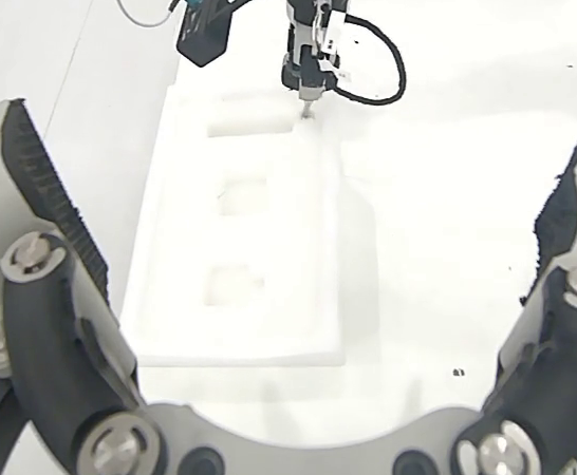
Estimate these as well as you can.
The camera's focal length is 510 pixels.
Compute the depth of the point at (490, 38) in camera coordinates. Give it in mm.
It's about 575 millimetres away.

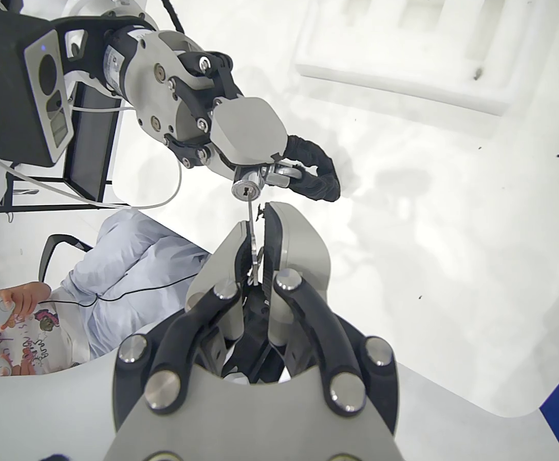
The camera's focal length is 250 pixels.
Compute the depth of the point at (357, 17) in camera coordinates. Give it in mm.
It's about 344 millimetres away.

